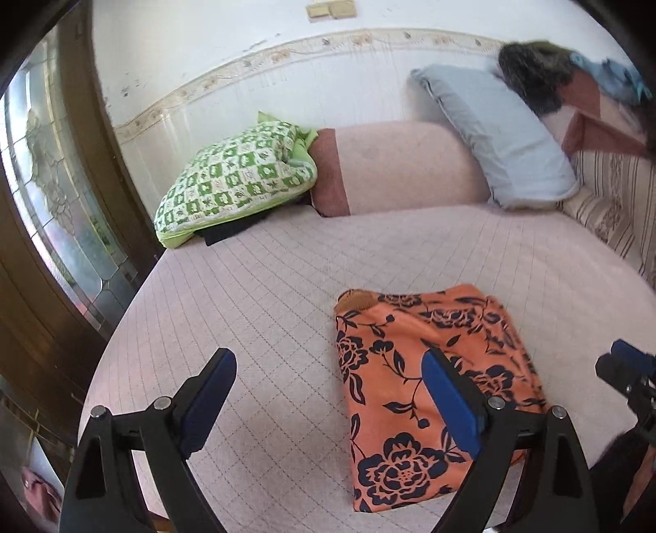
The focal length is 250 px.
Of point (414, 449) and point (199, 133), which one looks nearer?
point (414, 449)

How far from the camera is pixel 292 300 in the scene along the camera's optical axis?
0.444 meters

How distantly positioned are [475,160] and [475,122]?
118 mm

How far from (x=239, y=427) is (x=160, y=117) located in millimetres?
1187

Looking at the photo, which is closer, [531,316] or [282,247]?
[531,316]

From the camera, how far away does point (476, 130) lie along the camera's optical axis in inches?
19.51

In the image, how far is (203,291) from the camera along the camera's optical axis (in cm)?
51.6

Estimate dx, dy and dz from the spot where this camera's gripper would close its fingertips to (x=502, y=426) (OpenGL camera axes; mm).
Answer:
(55, -11, 76)

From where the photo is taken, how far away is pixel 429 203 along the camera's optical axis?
0.651 metres

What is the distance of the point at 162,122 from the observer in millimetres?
763

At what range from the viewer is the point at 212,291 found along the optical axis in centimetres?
51.0

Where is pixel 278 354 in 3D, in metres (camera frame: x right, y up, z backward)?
(-0.074, -0.110, -0.359)

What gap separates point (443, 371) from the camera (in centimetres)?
9.2

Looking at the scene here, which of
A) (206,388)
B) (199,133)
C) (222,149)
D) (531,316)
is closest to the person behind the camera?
(206,388)

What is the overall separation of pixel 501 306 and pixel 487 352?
11.8cm

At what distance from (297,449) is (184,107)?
117.6 cm

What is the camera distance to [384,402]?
22.2cm

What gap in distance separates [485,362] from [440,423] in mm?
86

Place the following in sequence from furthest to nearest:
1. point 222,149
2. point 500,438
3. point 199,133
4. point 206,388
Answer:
point 199,133, point 222,149, point 206,388, point 500,438

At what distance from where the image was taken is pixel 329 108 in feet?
2.510

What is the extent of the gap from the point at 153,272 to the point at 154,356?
1.190ft

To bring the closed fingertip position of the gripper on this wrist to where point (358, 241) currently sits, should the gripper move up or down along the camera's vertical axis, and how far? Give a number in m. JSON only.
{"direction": "up", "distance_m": 0.124}

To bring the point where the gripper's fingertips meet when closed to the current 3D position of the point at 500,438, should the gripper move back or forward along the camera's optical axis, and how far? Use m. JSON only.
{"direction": "back", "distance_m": 0.080}

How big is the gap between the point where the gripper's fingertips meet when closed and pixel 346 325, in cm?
18.5

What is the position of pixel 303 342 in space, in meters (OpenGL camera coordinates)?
(-0.036, -0.092, -0.370)

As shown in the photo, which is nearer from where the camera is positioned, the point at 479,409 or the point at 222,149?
the point at 479,409

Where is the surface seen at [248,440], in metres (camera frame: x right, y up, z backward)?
(-0.098, -0.196, -0.256)
